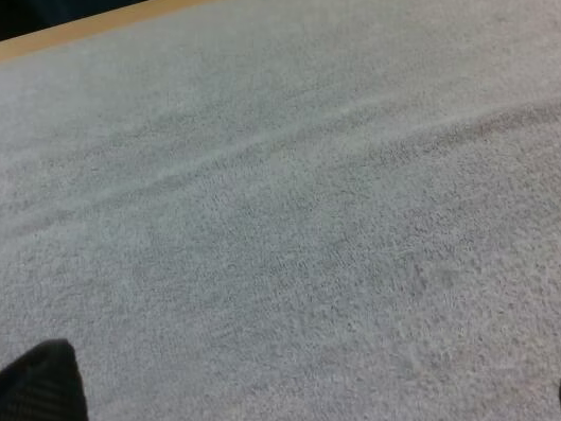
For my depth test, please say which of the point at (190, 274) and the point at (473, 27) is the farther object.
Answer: the point at (473, 27)
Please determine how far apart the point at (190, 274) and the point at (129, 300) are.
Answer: about 37 mm
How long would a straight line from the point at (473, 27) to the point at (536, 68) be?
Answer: about 61 mm
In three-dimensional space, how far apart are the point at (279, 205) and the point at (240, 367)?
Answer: about 117 mm
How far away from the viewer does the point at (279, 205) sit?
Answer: about 413 mm
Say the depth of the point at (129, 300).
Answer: about 370 mm
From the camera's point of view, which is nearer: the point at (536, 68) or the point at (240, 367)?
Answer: the point at (240, 367)
